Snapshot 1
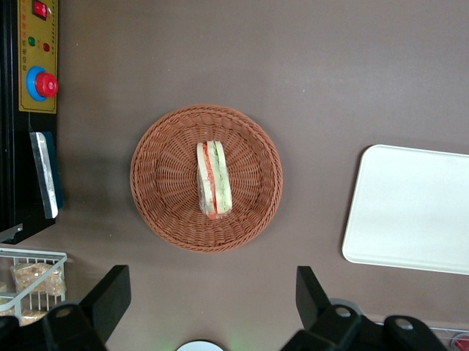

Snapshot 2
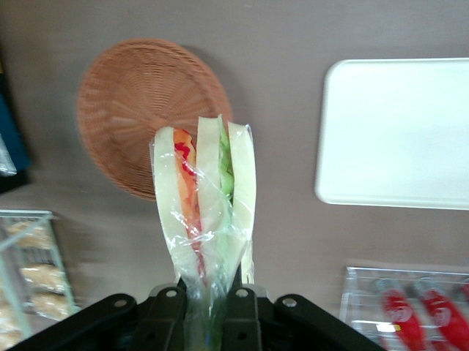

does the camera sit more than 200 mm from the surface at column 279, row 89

yes

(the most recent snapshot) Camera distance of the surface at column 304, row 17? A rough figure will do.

465 mm

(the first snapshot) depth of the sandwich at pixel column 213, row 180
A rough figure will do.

507 mm

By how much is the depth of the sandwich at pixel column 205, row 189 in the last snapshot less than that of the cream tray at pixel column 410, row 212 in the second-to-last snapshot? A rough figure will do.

474 mm

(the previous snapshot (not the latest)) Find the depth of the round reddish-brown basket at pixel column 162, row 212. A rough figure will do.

589 mm

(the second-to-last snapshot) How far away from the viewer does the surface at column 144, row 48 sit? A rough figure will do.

548 mm

